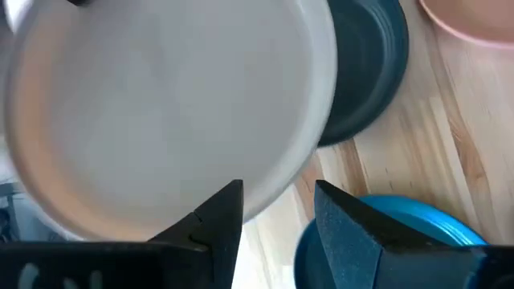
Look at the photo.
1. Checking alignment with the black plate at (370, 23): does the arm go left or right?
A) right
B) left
A
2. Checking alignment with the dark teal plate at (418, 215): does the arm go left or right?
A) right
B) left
A
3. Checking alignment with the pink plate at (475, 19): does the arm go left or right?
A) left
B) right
B
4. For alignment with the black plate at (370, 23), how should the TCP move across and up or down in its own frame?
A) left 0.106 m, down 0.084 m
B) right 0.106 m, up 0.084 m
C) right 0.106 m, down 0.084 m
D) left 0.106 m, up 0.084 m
B
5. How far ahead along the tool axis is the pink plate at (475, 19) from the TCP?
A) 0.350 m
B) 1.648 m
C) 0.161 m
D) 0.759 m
C
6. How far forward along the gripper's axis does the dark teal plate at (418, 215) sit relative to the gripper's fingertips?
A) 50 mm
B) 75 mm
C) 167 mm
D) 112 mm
D
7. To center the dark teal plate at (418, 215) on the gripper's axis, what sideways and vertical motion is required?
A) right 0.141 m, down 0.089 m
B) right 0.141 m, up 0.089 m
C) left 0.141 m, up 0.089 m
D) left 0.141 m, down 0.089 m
A
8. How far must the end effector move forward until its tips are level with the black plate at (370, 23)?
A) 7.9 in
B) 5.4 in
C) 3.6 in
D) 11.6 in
A
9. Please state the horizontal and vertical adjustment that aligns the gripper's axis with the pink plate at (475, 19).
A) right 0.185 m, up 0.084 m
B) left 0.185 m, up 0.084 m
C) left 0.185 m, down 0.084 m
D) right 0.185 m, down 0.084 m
A
